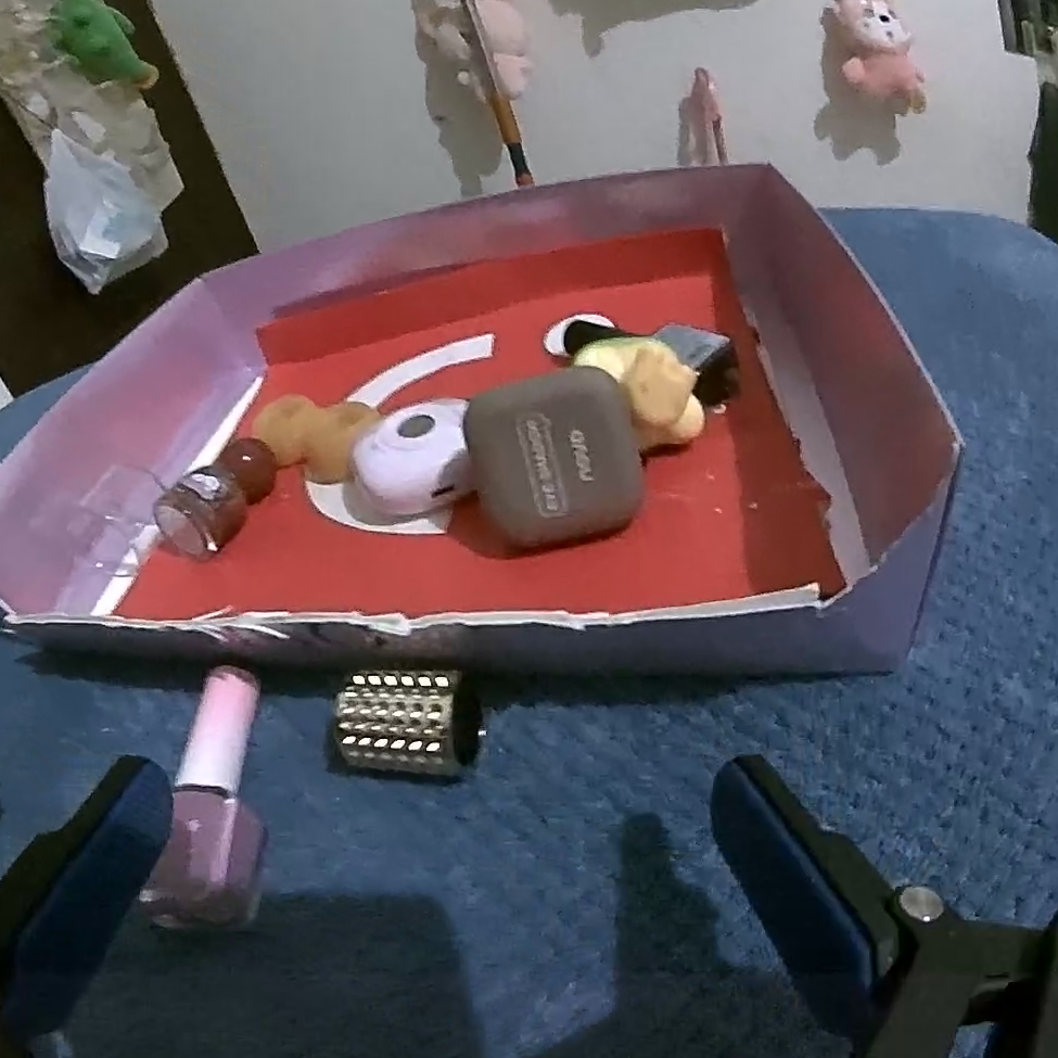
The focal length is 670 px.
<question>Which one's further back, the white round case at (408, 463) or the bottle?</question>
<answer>The white round case is farther.</answer>
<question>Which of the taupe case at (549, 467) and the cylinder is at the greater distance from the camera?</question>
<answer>The taupe case, it's more distant.</answer>
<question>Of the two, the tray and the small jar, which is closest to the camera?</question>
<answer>The tray is closer to the camera.</answer>
